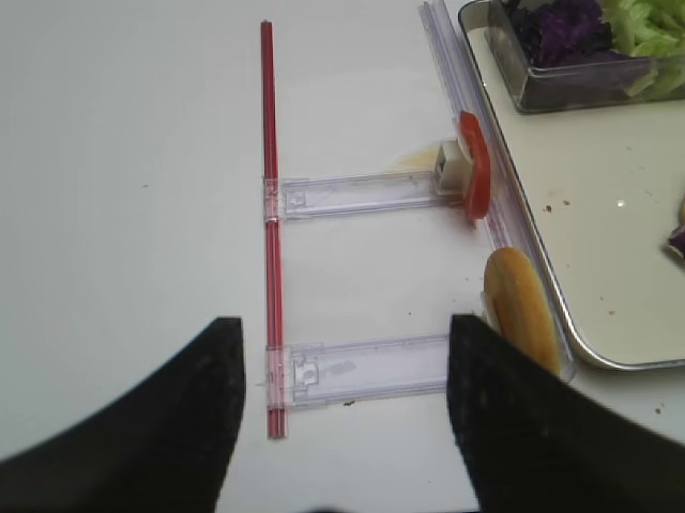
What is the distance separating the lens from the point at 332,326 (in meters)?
0.35

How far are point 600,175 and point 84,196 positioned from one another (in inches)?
15.92

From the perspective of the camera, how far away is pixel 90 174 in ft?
1.45

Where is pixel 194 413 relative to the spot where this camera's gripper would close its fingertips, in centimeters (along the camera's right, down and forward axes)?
(-2.5, 0.1, -3.6)

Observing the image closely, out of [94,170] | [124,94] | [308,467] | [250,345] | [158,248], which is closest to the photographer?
[308,467]

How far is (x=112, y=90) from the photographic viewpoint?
497 millimetres

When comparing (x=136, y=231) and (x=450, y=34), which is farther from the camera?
(x=450, y=34)

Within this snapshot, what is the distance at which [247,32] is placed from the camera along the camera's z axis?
0.53m

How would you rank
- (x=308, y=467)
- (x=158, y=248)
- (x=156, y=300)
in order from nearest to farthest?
(x=308, y=467)
(x=156, y=300)
(x=158, y=248)

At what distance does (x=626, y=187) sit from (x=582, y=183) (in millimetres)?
30

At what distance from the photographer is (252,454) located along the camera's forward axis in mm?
310

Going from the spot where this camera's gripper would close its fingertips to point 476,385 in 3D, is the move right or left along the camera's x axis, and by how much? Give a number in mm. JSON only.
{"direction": "right", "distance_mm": 24}

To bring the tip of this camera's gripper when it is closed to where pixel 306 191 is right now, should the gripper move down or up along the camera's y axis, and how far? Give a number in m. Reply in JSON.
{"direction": "up", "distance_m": 0.060}

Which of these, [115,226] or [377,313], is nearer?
[377,313]

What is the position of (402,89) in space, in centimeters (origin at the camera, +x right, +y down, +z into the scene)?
(5.3, -12.7, 46.5)

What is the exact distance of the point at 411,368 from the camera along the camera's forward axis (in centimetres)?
32.9

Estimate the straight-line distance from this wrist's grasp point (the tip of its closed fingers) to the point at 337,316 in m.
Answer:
0.23

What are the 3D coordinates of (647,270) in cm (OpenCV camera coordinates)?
(20.0, 2.6, 34.9)

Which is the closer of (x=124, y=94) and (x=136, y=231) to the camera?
(x=136, y=231)

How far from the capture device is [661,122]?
0.41 meters

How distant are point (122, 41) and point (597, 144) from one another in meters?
0.46

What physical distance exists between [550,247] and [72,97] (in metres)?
0.44

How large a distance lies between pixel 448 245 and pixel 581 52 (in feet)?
0.66

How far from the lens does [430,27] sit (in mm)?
506

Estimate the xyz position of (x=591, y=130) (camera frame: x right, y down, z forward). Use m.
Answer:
(0.196, -0.080, 0.417)

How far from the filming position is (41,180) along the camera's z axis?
44.3 cm

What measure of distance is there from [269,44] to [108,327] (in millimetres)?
305
